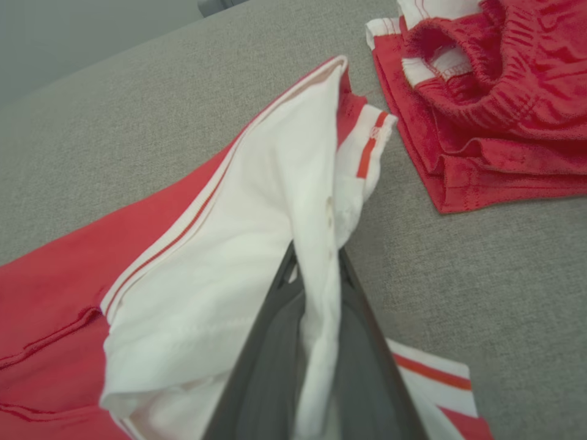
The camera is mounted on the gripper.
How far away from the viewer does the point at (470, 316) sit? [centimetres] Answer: Seen from the camera, the point at (470, 316) lies at a depth of 13.3 centimetres.
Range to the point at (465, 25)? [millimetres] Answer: The camera sees the point at (465, 25) at a depth of 159 millimetres.
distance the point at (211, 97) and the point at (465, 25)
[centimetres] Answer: The segment joining the point at (211, 97) and the point at (465, 25) has a length of 17.5 centimetres.
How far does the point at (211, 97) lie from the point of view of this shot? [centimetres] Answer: The estimated depth of the point at (211, 97) from the camera is 23.4 centimetres.
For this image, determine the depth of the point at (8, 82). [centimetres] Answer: The point at (8, 82) is at a depth of 69.9 centimetres.
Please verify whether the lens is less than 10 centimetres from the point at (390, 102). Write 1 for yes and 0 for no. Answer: 0
